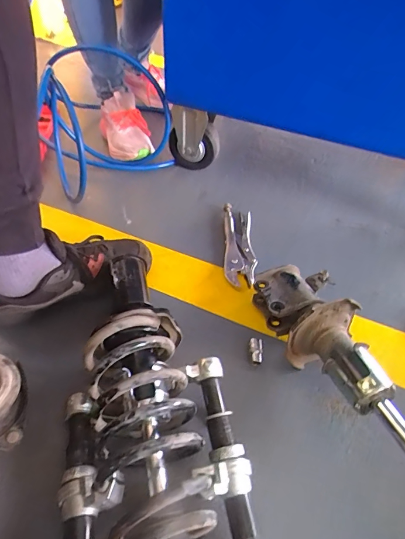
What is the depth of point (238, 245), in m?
0.739
